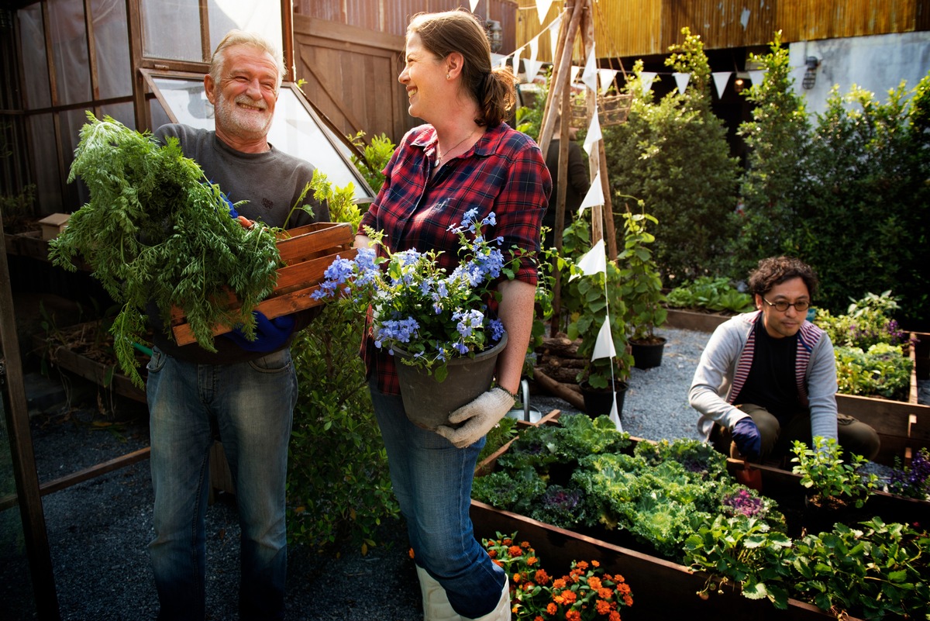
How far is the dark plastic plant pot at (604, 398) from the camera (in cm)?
436.7
